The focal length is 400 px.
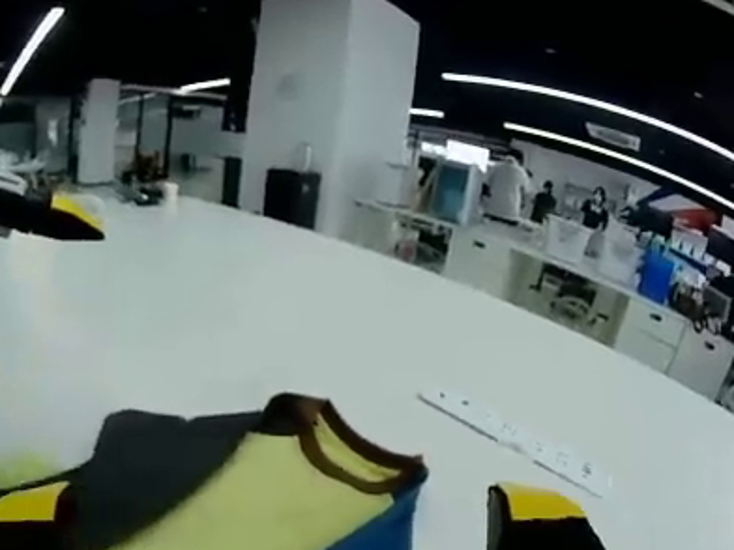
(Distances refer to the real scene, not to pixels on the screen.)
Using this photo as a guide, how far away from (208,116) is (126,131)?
1500 millimetres

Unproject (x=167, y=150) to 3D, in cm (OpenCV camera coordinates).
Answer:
(-325.4, -221.5, 590.1)

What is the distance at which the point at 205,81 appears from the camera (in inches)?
223.72

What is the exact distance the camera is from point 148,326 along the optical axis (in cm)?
53.0

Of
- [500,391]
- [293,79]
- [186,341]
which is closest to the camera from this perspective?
[186,341]

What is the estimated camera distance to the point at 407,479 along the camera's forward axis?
1.092ft

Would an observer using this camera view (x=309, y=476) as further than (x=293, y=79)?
No

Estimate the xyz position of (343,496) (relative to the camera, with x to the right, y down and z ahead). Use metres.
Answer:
(-0.014, 0.194, 0.312)

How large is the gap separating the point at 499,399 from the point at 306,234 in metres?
0.93

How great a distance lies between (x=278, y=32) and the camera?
293.9 centimetres

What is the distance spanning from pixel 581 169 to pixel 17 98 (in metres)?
9.16

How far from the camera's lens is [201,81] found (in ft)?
18.56

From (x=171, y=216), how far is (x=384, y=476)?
4.222 feet

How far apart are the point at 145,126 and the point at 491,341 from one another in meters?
6.96

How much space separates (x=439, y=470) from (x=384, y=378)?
179mm

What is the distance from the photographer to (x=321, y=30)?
8.921 ft

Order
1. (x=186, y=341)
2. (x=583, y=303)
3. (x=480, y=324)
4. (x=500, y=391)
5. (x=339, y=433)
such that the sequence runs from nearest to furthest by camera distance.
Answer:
1. (x=339, y=433)
2. (x=186, y=341)
3. (x=500, y=391)
4. (x=480, y=324)
5. (x=583, y=303)

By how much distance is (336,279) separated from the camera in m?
0.92

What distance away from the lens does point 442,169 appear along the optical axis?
250.3 cm

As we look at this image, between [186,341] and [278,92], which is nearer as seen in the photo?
[186,341]

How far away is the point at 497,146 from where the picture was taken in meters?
6.23

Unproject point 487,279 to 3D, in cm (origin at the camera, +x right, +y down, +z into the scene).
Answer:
(74.2, 1.5, 235.5)

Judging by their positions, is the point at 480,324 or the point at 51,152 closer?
the point at 480,324
